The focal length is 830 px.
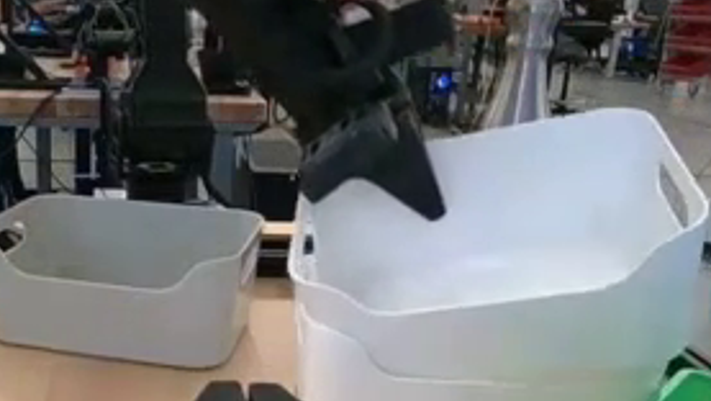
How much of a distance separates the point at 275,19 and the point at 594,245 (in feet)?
0.790

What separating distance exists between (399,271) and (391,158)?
74mm

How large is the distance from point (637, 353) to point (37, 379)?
36.1 centimetres

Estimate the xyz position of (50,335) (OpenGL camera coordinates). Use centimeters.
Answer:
(-21.8, -9.5, -56.1)

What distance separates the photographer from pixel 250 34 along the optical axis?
1.630ft

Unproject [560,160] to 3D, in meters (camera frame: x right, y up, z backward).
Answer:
(0.123, 0.023, -0.561)

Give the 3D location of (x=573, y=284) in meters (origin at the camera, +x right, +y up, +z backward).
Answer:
(0.129, -0.053, -0.543)

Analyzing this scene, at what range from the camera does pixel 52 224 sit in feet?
2.122

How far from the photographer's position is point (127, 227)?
658 millimetres

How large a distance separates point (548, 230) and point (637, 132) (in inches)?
2.99

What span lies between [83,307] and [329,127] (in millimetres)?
210

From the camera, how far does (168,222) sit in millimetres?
660

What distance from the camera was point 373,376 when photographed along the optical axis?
1.419 ft

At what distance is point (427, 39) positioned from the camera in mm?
517

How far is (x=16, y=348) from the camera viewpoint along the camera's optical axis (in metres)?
0.561

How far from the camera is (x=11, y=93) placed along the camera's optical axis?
1.642m

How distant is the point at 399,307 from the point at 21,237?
29.9 centimetres

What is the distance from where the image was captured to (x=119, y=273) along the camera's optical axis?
664 mm
